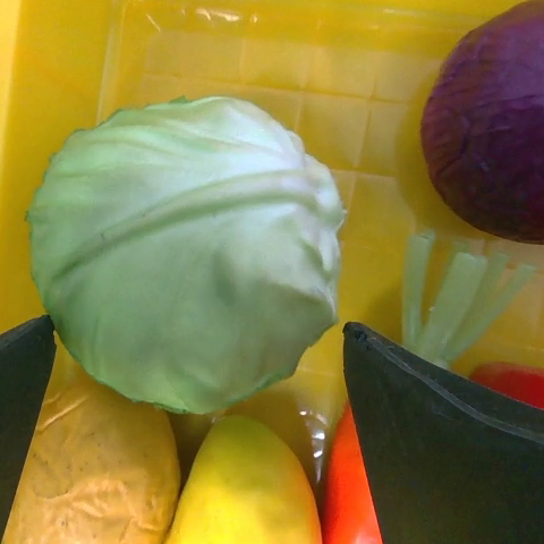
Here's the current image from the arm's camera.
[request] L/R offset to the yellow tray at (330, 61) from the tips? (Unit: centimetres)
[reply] 5.0 right
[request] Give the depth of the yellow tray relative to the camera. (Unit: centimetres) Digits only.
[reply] 18.9
